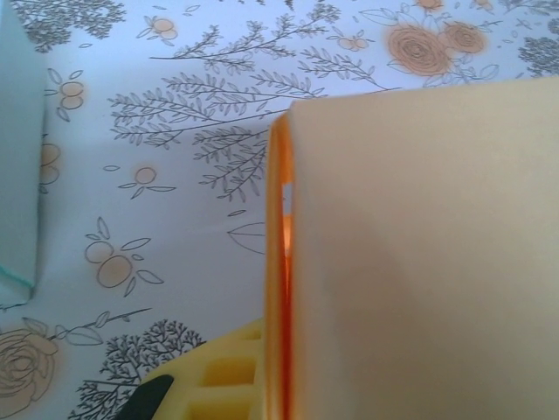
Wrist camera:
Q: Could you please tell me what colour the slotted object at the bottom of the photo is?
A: The slotted object at the bottom is yellow.
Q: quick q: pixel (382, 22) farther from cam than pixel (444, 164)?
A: yes
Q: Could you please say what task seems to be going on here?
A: The exact task isn't clear, but it may involve handling the objects on the patterned surface.
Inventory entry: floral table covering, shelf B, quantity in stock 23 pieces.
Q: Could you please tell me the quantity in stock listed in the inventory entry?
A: 23 pieces.
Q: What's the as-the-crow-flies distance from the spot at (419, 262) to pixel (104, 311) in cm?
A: 11.2
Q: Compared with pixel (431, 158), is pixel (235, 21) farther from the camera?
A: yes
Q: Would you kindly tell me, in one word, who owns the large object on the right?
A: Unknown.
